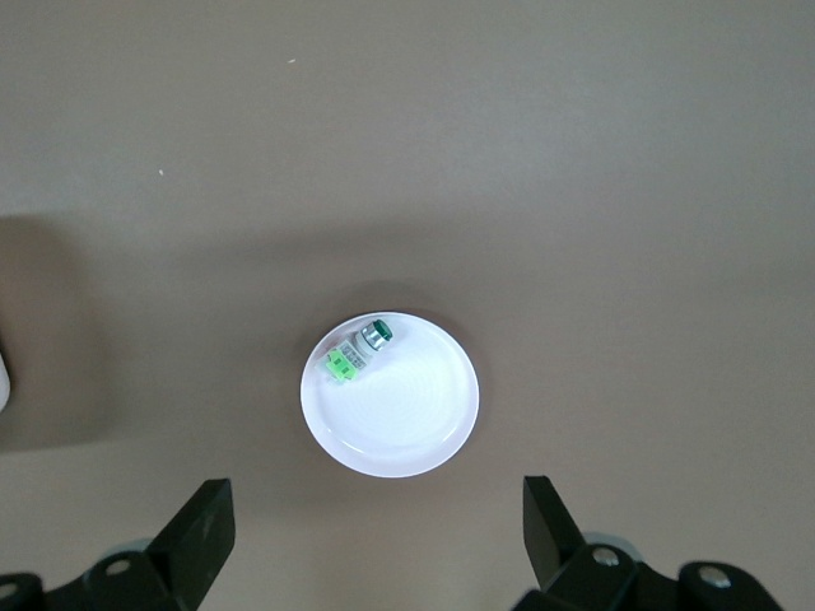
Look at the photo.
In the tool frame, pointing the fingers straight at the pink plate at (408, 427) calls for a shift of 1 cm right and 11 cm down.
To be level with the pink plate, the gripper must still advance 35 cm.
